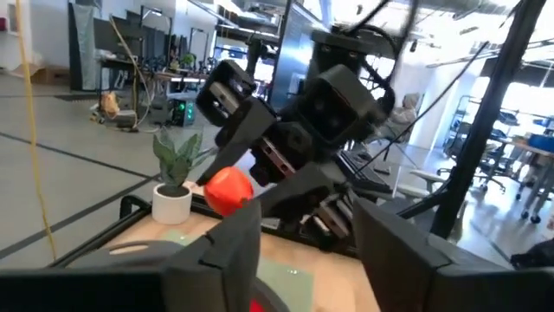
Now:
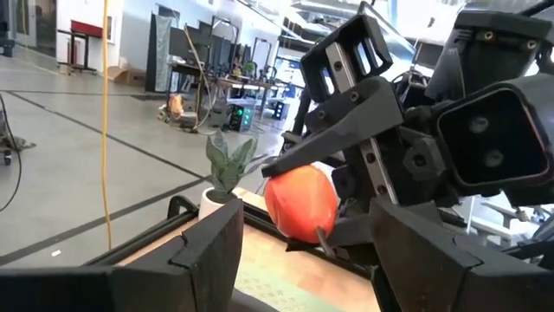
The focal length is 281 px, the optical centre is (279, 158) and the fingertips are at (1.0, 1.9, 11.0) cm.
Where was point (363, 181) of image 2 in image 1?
[271, 167]
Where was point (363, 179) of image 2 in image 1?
[271, 166]
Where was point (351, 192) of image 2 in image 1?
[267, 178]
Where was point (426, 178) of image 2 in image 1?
[305, 149]
